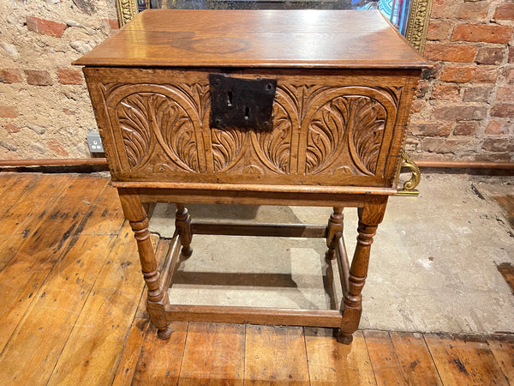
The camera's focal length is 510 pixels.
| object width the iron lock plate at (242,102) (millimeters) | 126 |
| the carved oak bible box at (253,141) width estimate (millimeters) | 661 |
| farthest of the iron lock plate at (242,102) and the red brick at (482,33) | red brick |
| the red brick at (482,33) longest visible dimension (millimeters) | 198 |
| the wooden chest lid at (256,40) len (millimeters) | 728 |
